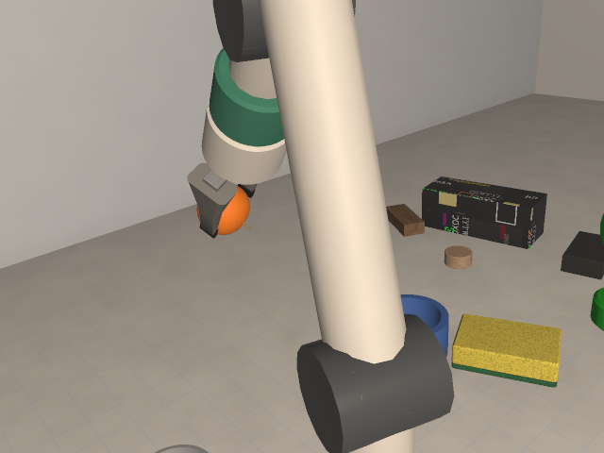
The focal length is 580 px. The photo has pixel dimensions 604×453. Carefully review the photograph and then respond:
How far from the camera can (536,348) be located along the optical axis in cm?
63.4

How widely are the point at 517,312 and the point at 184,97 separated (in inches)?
28.36

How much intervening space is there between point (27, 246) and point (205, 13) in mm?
534

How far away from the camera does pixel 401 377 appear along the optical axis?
34.2cm

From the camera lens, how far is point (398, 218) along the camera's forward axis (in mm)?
1005

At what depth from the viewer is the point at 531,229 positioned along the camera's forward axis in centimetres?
90.5

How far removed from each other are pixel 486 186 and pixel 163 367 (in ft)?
1.972

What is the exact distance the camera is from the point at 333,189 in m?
0.328

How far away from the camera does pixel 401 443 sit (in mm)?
365

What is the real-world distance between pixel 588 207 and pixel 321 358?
869 millimetres

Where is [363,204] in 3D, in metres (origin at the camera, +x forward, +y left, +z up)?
(0.332, -0.035, 0.013)

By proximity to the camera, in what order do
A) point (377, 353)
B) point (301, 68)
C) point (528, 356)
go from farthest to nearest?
point (528, 356) → point (377, 353) → point (301, 68)

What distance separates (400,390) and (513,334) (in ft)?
1.215

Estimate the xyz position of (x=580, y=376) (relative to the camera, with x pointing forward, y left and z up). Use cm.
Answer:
(63.4, -30.4, -16.3)

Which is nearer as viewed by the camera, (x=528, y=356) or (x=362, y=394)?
(x=362, y=394)

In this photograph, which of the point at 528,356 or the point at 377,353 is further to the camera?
the point at 528,356

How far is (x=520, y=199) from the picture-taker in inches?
36.11

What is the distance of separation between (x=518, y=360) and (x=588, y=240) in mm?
334

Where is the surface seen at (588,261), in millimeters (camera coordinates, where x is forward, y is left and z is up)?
(813, -400, -49)

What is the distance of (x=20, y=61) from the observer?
0.923 meters

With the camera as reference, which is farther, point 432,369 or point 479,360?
point 479,360

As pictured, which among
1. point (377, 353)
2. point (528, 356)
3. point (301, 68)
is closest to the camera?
point (301, 68)

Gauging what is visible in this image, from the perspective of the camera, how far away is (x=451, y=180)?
1017 mm
